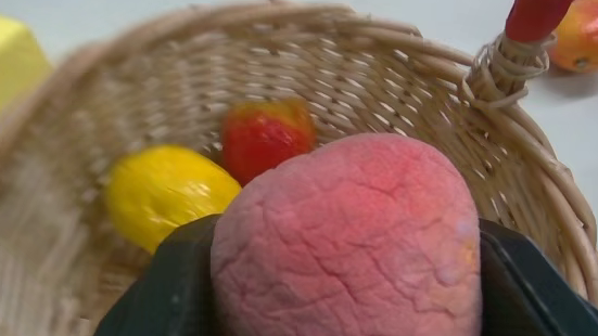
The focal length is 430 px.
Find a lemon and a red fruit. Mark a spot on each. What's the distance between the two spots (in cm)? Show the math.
Lemon: at (163, 188), depth ≈ 18.6 cm
Red fruit: at (264, 133), depth ≈ 20.7 cm
Offset across the image ≈ 5.1 cm
Depth offset = 20.7 − 18.6 = 2.1 cm
Straight-line distance = √(offset across the image² + depth offset²) = √(5.1² + 2.1²) = 5.5 cm
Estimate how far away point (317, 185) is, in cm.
7.1
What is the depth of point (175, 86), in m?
0.202
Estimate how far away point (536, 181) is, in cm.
15.1
